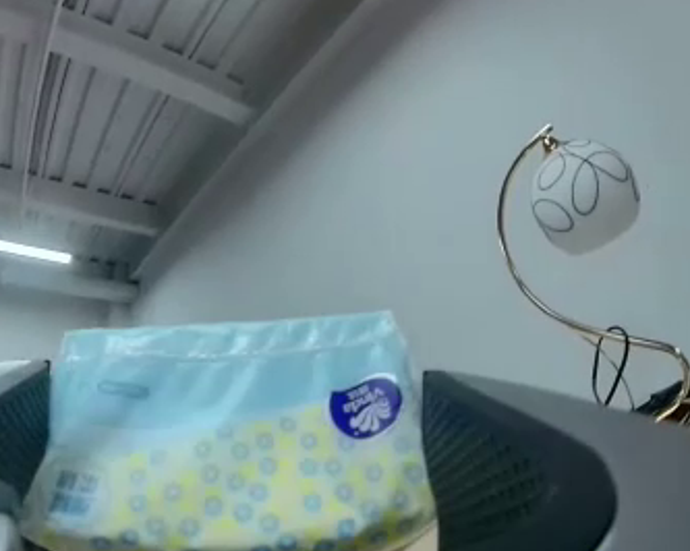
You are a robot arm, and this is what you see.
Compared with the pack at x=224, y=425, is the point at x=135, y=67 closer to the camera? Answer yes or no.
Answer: no
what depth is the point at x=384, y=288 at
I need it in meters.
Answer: 1.39
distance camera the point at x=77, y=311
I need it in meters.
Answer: 3.19
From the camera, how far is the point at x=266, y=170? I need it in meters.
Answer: 1.95
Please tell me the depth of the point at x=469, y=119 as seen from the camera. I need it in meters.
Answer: 1.20
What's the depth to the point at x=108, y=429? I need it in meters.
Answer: 0.07
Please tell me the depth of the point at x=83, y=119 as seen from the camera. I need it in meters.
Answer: 1.64
